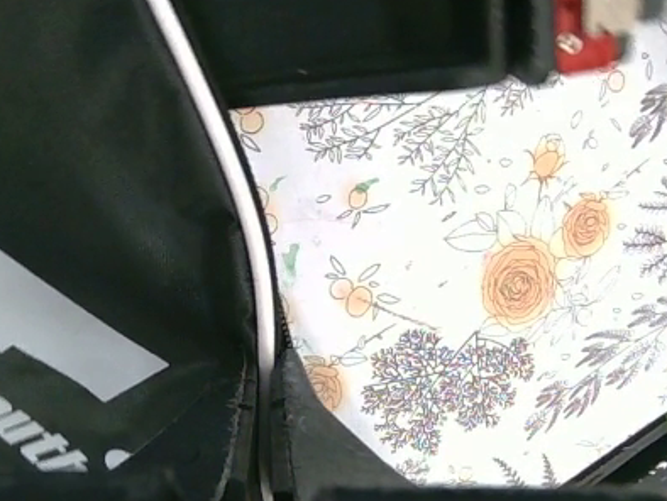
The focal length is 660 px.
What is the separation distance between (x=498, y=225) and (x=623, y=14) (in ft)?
0.670

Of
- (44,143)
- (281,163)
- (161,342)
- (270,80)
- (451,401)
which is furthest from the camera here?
(451,401)

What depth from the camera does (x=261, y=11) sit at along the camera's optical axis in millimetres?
116

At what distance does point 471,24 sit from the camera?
10.4 centimetres

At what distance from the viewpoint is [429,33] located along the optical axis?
0.361ft

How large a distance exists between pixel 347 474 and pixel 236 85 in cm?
7.3

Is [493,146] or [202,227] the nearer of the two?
[202,227]

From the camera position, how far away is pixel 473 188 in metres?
0.284

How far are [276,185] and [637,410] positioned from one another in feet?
0.726

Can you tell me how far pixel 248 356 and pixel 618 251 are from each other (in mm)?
240

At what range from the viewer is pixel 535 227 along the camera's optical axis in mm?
299

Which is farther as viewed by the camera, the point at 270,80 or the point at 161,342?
the point at 161,342

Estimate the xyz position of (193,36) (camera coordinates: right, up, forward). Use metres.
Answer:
(-0.026, 0.039, 0.121)

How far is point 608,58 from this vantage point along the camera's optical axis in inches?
3.72

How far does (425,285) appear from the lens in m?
0.282

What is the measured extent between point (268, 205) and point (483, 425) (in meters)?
0.145

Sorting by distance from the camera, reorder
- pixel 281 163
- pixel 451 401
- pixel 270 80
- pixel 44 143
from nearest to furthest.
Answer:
pixel 270 80
pixel 44 143
pixel 281 163
pixel 451 401

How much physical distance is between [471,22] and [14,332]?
0.526 ft

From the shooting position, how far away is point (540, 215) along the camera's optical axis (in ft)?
0.981

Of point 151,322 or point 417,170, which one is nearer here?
point 151,322

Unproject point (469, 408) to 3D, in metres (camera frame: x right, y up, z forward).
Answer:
(0.061, -0.071, 0.301)

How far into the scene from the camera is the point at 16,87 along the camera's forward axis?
166 millimetres

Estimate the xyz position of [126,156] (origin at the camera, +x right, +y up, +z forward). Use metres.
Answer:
(-0.055, 0.025, 0.173)
